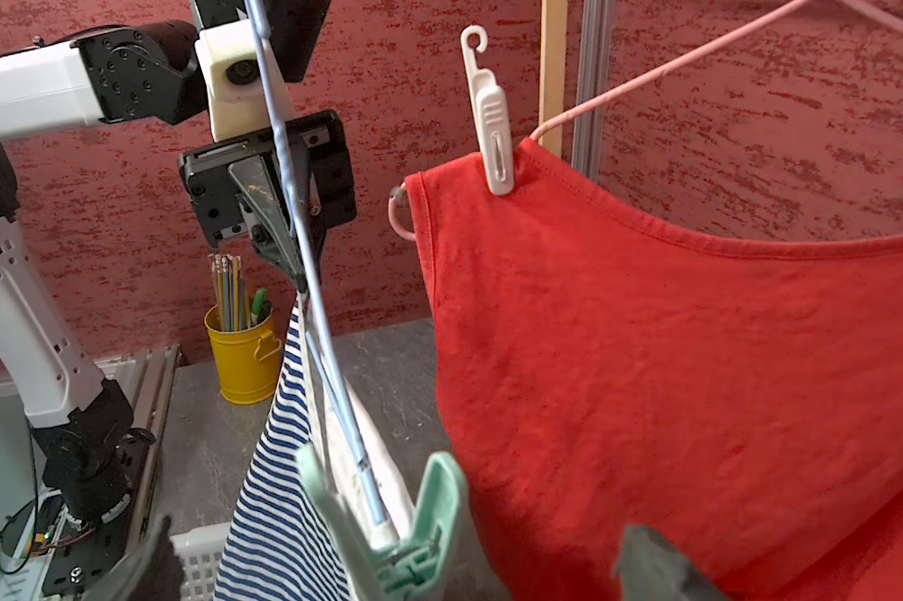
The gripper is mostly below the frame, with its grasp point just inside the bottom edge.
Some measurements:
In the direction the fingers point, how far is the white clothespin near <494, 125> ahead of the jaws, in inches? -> 7.9 in
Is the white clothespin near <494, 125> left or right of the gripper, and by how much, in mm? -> 47 mm to the right
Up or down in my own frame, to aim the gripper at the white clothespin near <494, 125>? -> up
